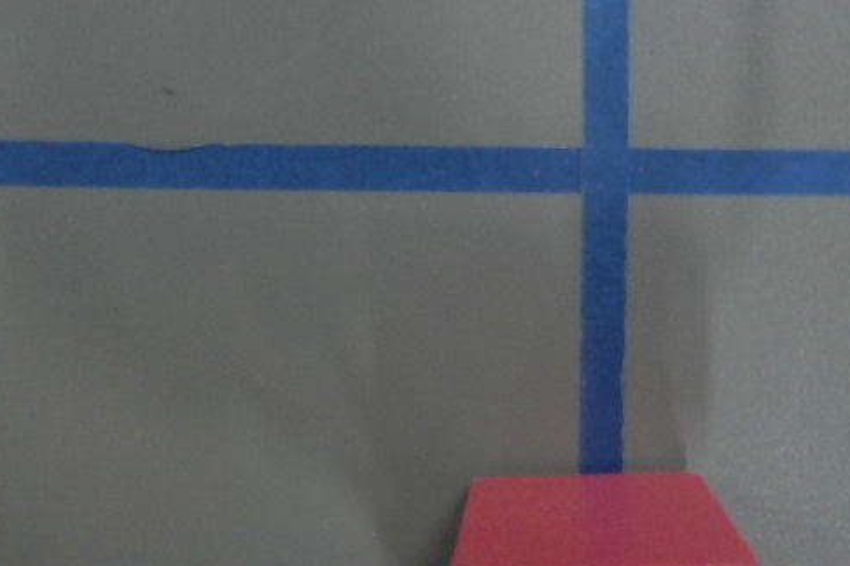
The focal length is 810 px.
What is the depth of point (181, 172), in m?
0.180
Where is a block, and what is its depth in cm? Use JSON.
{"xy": [642, 544], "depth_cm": 13.9}
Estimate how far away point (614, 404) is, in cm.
18.3
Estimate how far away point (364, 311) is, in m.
0.182
